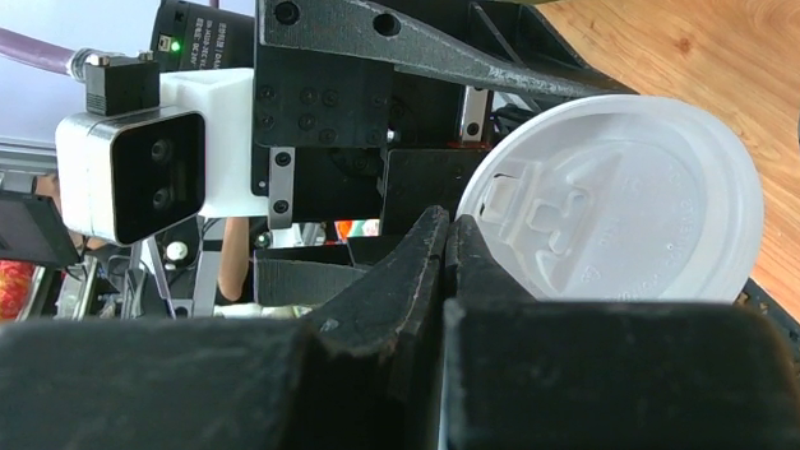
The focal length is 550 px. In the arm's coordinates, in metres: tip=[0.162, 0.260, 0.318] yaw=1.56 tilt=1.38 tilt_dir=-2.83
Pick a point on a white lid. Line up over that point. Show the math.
White lid: at (614, 194)
Where the gripper would land: (515, 226)
Error right in the picture: about 0.017 m
Error up in the picture: about 0.009 m
Picture right, in the arm's axes = (cos(yaw), sin(yaw)) = (cos(1.56), sin(1.56)) = (0.011, 1.000)
Picture up, in the arm's axes = (-sin(yaw), cos(yaw)) = (-1.000, 0.011)
Move = error right * picture right + error up * picture up = 0.017 * (0.011, 1.000) + 0.009 * (-1.000, 0.011) = (-0.009, 0.017) m
New position = tip + move = (0.162, 0.260) + (-0.009, 0.017) = (0.153, 0.277) m
Distance to move = sqrt((-0.009)^2 + 0.017^2) = 0.019 m
Lined up before the move (within 0.02 m)? 0.019 < 0.02, so yes
